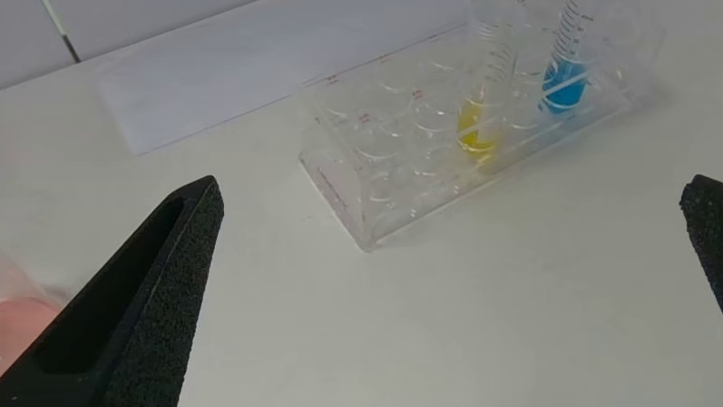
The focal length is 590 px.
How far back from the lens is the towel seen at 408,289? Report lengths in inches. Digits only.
not visible

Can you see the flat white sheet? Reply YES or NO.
YES

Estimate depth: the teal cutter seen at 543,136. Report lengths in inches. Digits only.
can't see any teal cutter

